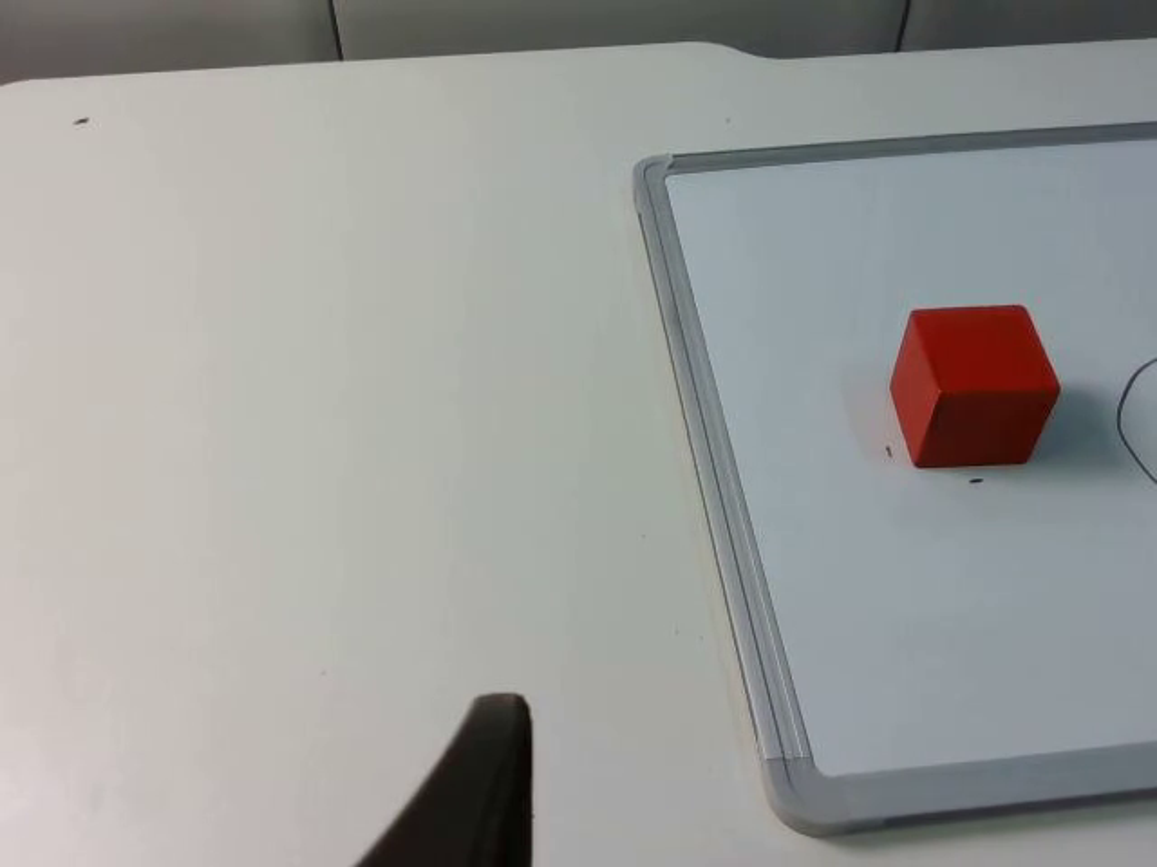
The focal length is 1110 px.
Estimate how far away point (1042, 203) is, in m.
0.609
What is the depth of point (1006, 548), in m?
0.457
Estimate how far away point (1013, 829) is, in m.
0.388
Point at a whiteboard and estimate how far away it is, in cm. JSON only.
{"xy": [966, 613], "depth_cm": 43.8}
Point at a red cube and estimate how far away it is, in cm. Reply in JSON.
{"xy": [973, 380], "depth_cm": 44.6}
